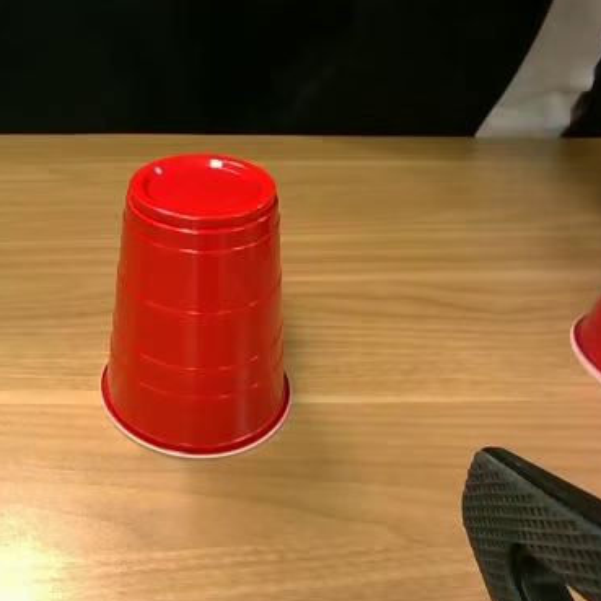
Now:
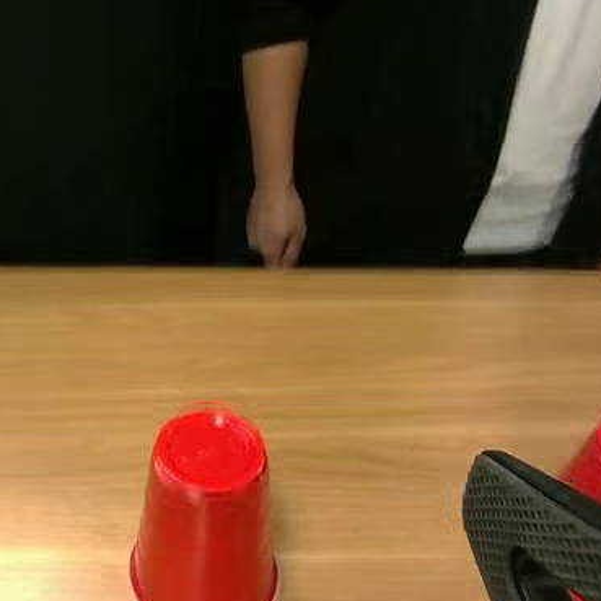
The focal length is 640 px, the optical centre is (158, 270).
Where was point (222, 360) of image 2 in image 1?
hidden
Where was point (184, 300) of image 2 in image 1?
hidden
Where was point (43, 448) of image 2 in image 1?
[11, 293]
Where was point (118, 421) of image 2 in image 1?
[105, 266]
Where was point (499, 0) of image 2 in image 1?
out of view
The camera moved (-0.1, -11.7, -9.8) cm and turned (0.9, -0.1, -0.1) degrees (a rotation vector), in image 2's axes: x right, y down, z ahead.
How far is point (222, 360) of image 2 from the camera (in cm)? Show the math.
Match in image 1: hidden, so can't triangulate
Depth ≈ 57.8 cm
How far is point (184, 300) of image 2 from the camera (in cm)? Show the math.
Match in image 1: hidden, so can't triangulate
Depth ≈ 65.9 cm
